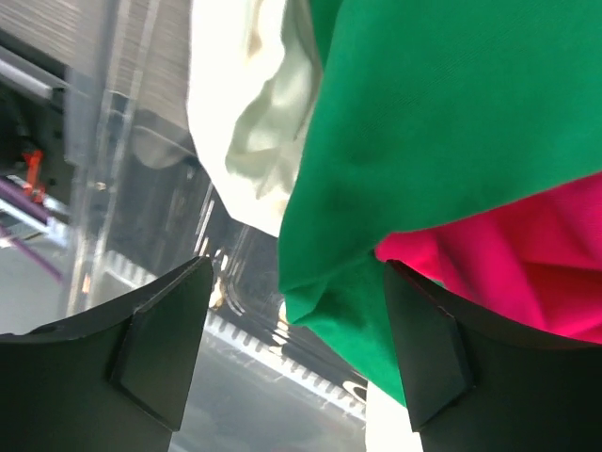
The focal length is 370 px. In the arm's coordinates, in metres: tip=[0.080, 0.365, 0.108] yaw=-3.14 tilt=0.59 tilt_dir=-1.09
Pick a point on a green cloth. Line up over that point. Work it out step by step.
Green cloth: at (458, 108)
Spot straight below the gripper: (295, 270)
Offset right in the image ≈ 0.051 m
Offset up in the image ≈ 0.064 m
Image right, in the arm's axes = (cos(yaw), sin(yaw)) = (cos(-3.14), sin(-3.14)) = (-1.000, -0.002)
Image up, in the arm's axes = (-sin(yaw), cos(yaw)) = (0.002, -1.000)
Move = offset right · image right + offset up · image up = 0.051 · (-1.000, -0.002) + 0.064 · (0.002, -1.000) = (-0.051, -0.064) m
Target = tip + move = (0.080, 0.365) + (-0.051, -0.064) = (0.029, 0.301) m
Length of the move = √((-0.051)² + (-0.064)²) = 0.082 m
Lined up to begin with (within 0.02 m)? 0.082 ≥ 0.02, so no
